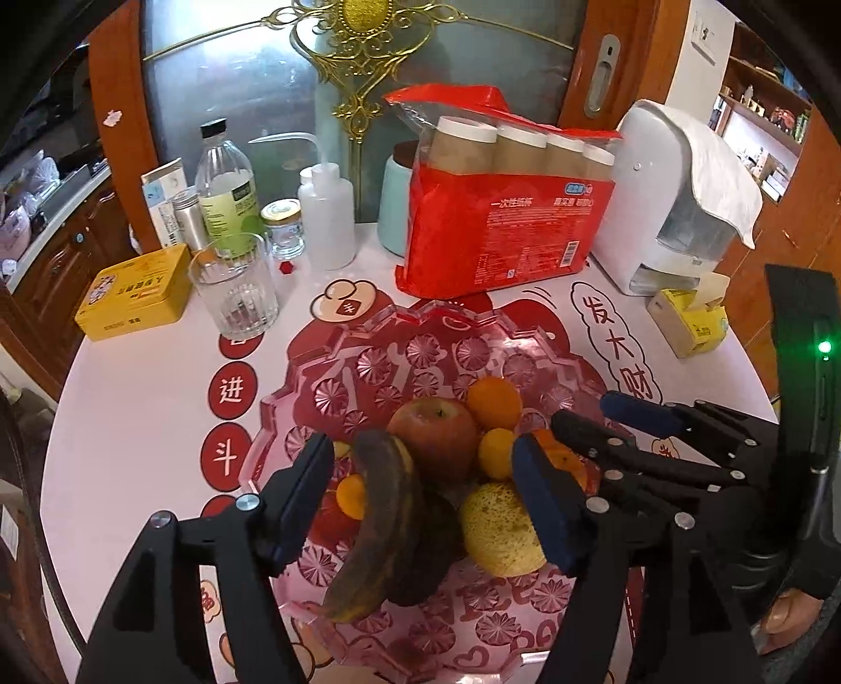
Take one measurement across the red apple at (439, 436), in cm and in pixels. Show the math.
True span ≈ 6.7 cm
Edges: (413, 400), (469, 475)
Apparent span = sqrt((469 - 413)^2 + (475 - 400)^2) = 94 px
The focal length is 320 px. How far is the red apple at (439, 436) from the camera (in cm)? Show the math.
Distance = focal length * true span / apparent span = 320 * 6.7 / 94 = 22.8 cm
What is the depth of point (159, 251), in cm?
32.0
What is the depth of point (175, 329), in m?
0.307
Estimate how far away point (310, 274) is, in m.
0.375
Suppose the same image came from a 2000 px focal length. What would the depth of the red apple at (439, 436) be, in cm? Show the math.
Distance = focal length * true span / apparent span = 2000 * 6.7 / 94 = 142.6 cm
